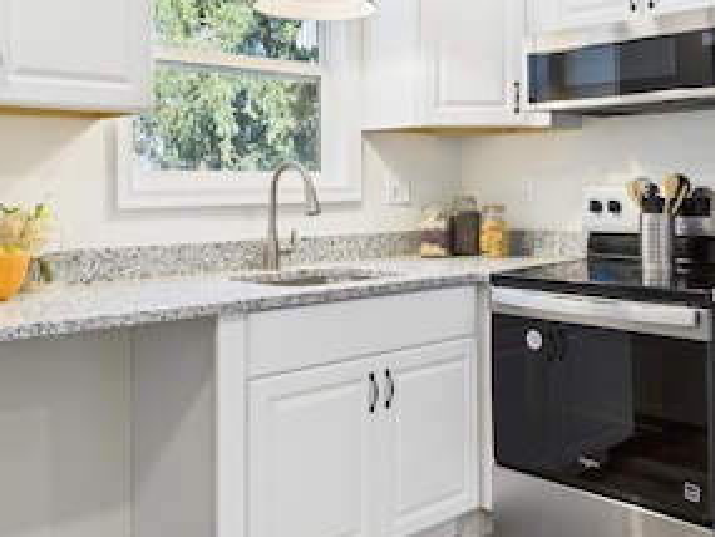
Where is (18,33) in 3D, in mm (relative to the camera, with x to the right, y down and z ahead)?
(-830, -582, 2210)

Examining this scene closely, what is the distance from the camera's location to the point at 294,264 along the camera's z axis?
3.13m

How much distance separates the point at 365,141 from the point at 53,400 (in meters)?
1.45

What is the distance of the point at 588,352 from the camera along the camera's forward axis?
2.58 meters

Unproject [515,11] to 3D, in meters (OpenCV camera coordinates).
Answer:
(0.58, -0.95, 3.16)

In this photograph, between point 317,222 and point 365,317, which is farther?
point 317,222

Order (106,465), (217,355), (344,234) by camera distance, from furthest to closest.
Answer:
(344,234) > (106,465) > (217,355)

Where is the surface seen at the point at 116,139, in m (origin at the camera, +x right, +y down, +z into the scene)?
(-0.73, -0.40, 2.73)

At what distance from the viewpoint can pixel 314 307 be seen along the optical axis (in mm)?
2446

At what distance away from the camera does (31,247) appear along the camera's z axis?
7.94ft

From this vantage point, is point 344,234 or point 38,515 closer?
point 38,515

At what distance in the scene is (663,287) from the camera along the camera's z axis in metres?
2.37

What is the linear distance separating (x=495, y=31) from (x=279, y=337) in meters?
1.49

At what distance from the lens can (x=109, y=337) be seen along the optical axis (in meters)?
2.75

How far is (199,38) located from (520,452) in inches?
67.8

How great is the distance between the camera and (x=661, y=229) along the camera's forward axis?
273 cm

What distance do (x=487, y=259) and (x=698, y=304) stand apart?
3.72ft

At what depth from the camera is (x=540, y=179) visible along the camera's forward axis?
3469mm

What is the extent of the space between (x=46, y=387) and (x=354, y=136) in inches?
55.2

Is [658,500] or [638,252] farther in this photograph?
[638,252]

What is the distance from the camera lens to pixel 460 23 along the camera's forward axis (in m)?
3.17

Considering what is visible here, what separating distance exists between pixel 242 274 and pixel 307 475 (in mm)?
767

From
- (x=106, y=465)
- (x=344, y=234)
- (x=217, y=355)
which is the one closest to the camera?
(x=217, y=355)
